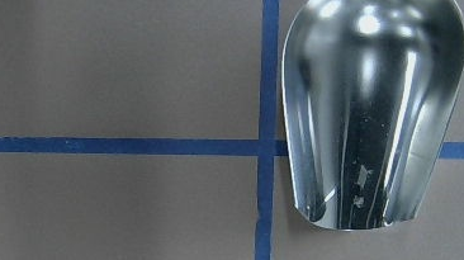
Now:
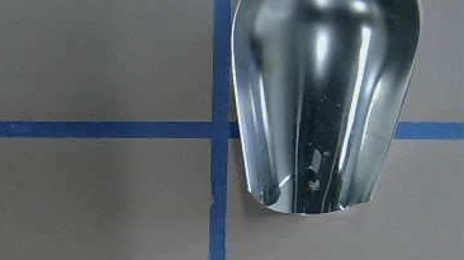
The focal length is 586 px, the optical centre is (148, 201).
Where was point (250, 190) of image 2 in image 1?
[297, 206]
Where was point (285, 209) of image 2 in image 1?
[330, 225]
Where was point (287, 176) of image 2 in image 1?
[332, 193]
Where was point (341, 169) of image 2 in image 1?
[386, 187]
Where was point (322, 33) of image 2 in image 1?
[368, 57]
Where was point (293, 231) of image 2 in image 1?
[337, 246]
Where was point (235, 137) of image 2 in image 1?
[281, 155]
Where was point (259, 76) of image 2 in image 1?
[307, 97]
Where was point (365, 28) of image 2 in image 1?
[411, 52]
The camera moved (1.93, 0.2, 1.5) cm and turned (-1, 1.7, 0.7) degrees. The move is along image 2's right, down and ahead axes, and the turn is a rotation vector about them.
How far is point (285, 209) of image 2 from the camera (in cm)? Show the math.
Match in image 1: (330, 225)
Lens distortion: small
Corrected for the turn = (330, 225) rotated by (1, -1.7, -0.7) degrees = (311, 212)
Parallax in x = 311 - 285 = 26 px
Pixels from centre = 311 - 148 = 163 px
Depth = (focal length * move right - pixels from centre * move ahead) / parallax = (586 * 1.93 - 163 * 1.5) / 26 = (1130.98 - 244.5) / 26 = 886.48 / 26 = 34.1 cm
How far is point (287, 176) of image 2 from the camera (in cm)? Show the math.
Match in image 1: (332, 193)
Lens distortion: small
Corrected for the turn = (332, 193) rotated by (1, -1.7, -0.7) degrees = (313, 181)
Parallax in x = 313 - 287 = 26 px
Pixels from centre = 313 - 148 = 165 px
Depth = (focal length * move right - pixels from centre * move ahead) / parallax = (586 * 1.93 - 165 * 1.5) / 26 = (1130.98 - 247.5) / 26 = 883.48 / 26 = 34.0 cm
